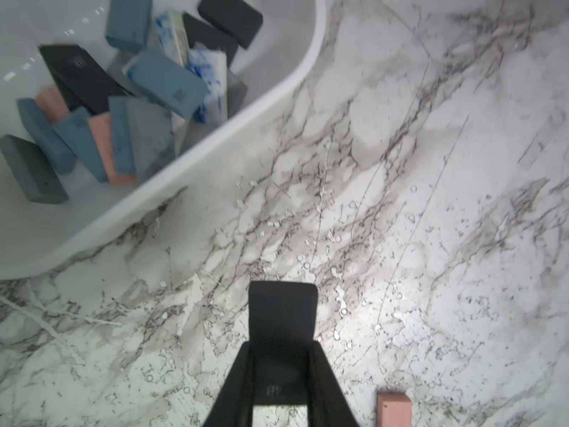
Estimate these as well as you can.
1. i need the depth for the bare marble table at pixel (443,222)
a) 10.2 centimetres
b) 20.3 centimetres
b
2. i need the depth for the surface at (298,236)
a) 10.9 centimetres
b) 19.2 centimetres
b
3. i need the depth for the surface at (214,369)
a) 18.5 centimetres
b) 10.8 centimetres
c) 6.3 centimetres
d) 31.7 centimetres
a
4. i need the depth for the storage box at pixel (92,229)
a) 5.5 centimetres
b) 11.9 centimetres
b
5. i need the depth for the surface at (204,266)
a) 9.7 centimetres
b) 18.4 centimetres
b
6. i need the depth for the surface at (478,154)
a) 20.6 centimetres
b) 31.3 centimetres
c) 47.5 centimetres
a
